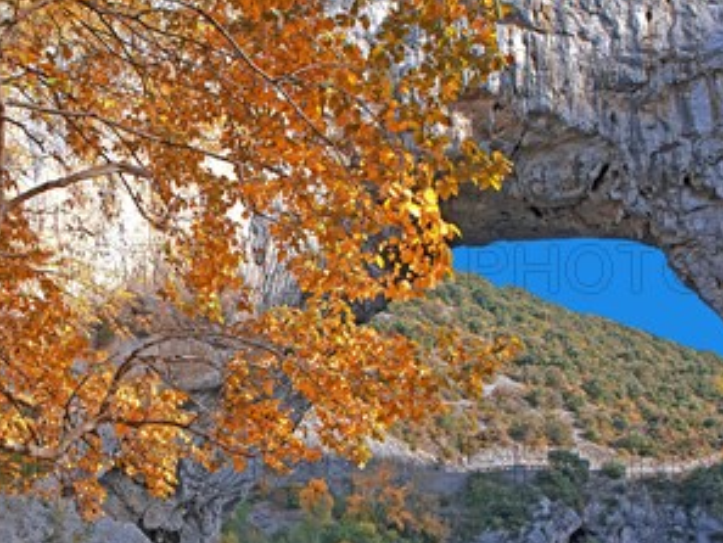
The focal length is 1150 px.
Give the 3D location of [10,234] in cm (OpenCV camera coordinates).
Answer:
(-239, -26, 764)

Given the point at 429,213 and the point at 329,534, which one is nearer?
the point at 429,213

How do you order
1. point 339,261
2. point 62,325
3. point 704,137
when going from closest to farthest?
point 339,261, point 62,325, point 704,137

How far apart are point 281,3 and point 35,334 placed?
2516 millimetres

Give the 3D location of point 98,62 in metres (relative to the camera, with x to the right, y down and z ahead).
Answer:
(-1.85, -1.48, 8.01)

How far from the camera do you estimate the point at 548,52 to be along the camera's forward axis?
1400 inches

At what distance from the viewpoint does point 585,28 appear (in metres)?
35.6

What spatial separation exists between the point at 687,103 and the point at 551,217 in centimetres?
559

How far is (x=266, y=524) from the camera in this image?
65858 mm

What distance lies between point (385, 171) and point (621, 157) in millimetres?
31518

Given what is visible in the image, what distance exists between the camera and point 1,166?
506cm

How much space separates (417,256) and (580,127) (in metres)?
31.2

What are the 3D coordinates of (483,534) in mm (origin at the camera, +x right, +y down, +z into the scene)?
(6779, 14762, 64927)

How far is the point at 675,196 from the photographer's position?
35.8 m

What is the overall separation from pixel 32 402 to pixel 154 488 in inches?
53.9

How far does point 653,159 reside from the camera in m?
35.6

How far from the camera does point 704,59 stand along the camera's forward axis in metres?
35.3

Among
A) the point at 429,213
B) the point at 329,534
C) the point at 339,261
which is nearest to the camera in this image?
the point at 429,213

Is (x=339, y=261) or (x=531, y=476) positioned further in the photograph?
(x=531, y=476)

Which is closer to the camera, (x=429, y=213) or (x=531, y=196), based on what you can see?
(x=429, y=213)

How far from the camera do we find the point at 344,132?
5.62 metres

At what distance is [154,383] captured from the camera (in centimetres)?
830

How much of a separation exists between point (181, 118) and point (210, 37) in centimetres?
52
